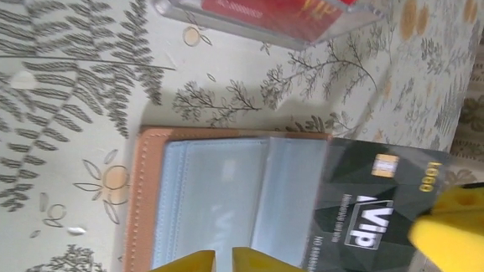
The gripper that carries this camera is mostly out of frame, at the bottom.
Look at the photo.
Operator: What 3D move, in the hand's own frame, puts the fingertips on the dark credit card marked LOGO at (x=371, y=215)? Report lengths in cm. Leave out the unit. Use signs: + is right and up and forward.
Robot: 7.3, -2.9, 6.0
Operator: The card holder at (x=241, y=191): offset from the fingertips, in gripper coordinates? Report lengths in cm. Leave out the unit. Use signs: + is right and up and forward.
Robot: 1.0, -2.5, 7.5
